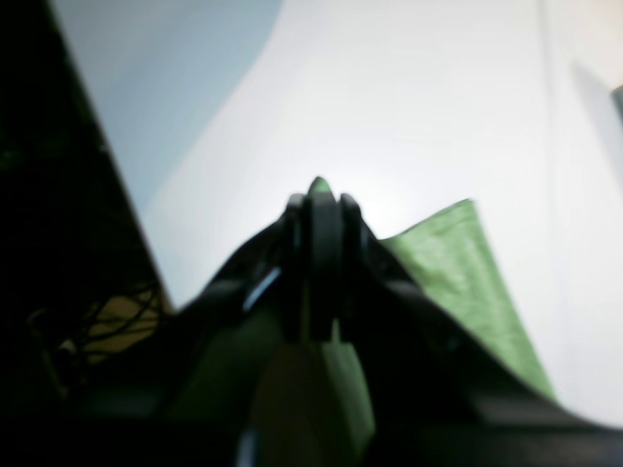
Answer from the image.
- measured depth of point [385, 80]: 36 centimetres
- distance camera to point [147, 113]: 23 centimetres
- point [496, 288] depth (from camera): 35 centimetres
